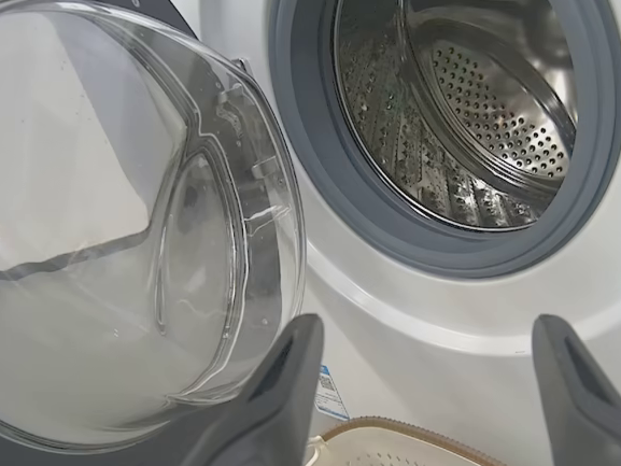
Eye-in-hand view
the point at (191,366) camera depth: 340 millimetres
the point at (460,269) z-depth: 456 millimetres
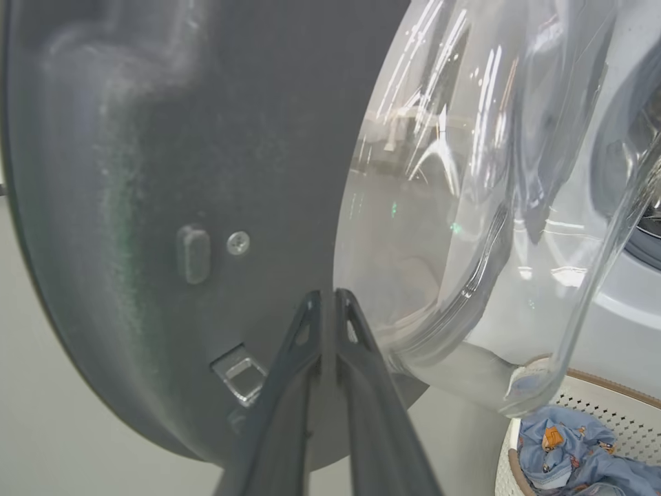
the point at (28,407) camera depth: 555 millimetres
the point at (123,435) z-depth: 521 millimetres
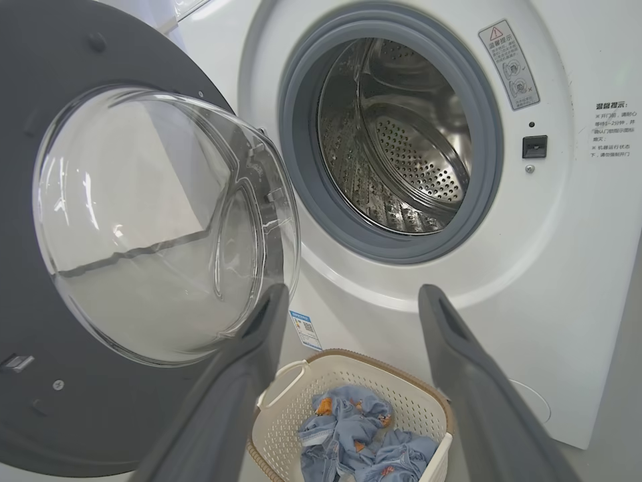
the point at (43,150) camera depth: 221 millimetres
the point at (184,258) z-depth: 301 millimetres
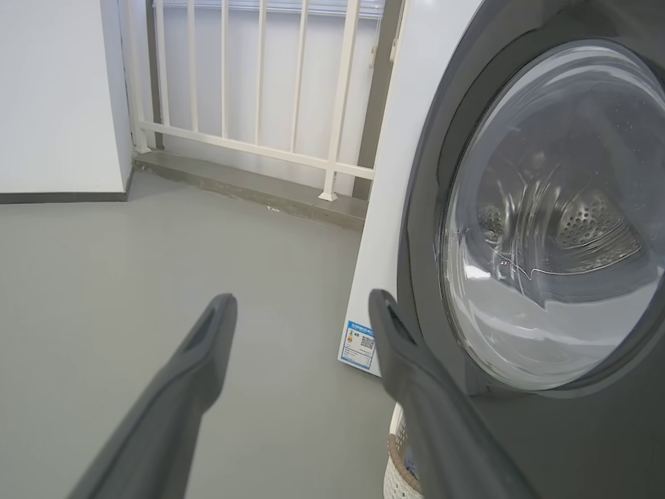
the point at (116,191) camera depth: 1269 millimetres
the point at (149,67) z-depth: 1417 millimetres
